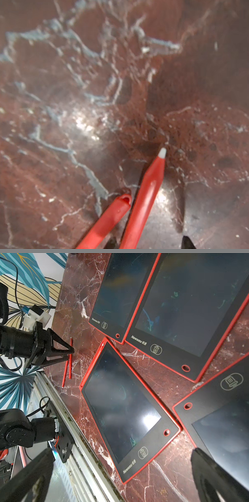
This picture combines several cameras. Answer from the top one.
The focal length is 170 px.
Please state the horizontal and vertical adjustment that aligns the gripper's axis with the white-tipped stylus located at x=142, y=201. Measure in millimetres. Positive means right and down.
Answer:
-3, -27
Tell me how far into the scene the white-tipped stylus located at x=142, y=201 sits, measured from the camera. Measure in millimetres.
Answer:
85
